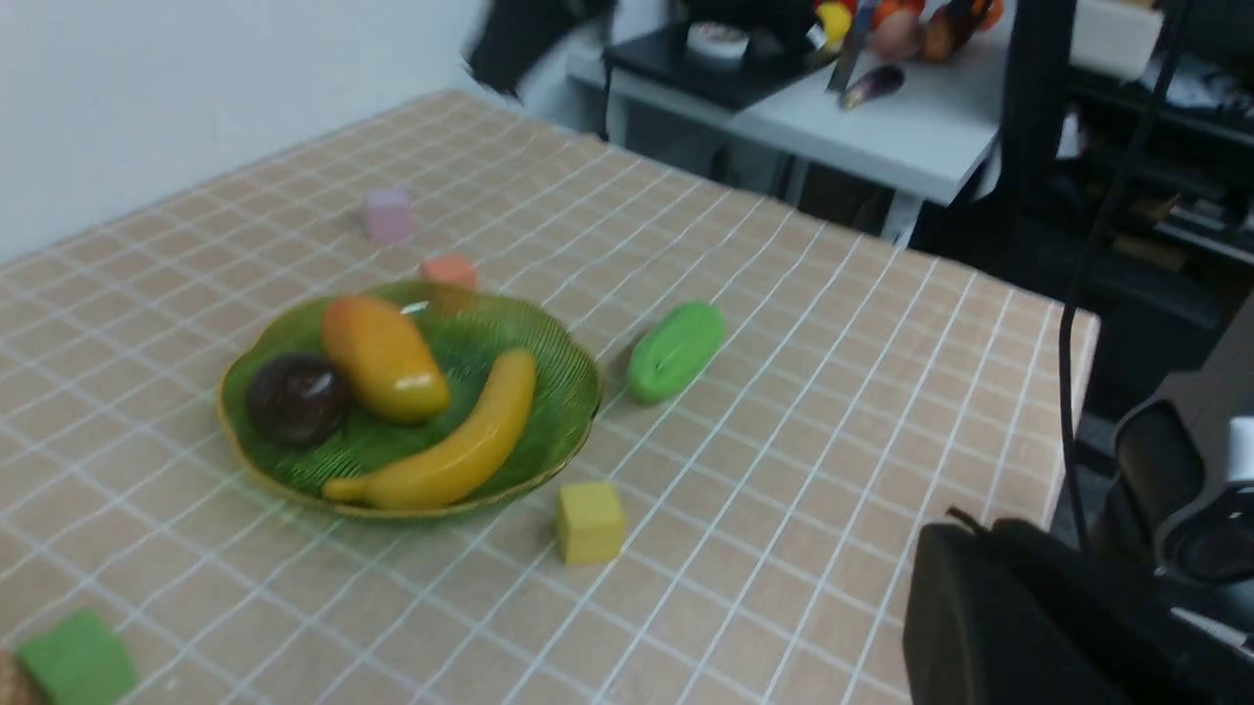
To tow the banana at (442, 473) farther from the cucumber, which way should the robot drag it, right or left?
Left.
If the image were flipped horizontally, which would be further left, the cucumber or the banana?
The cucumber.
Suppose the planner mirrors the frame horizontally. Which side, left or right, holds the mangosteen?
Right.
